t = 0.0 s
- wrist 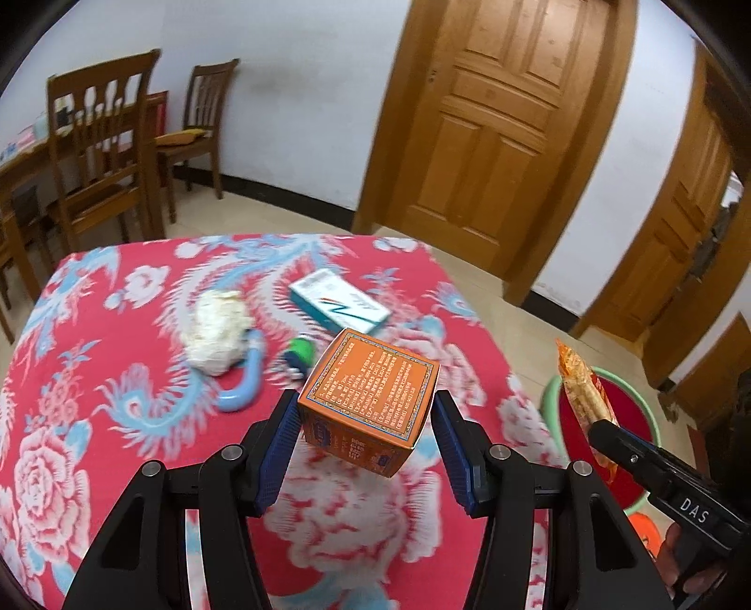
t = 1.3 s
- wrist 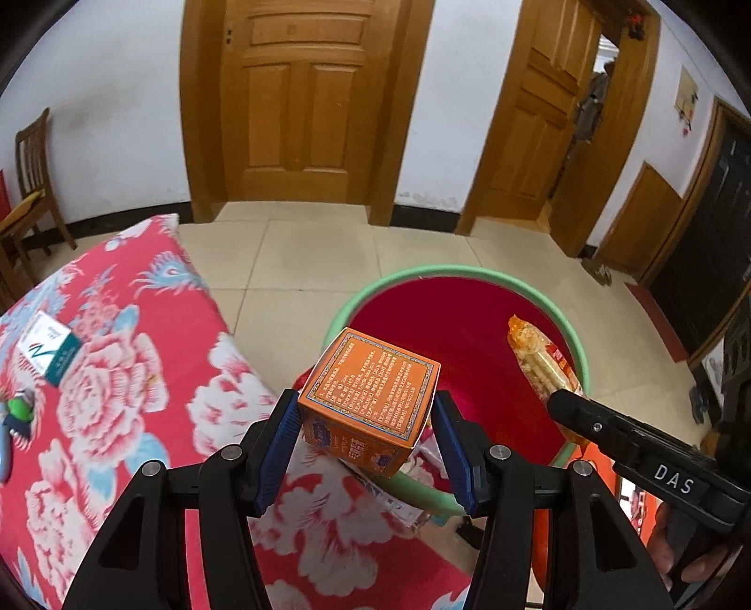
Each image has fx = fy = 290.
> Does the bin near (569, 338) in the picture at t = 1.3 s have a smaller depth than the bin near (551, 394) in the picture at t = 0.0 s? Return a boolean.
true
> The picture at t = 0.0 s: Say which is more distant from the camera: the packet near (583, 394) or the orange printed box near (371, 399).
the packet
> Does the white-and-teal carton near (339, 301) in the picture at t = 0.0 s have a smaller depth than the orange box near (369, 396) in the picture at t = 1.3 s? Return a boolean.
false
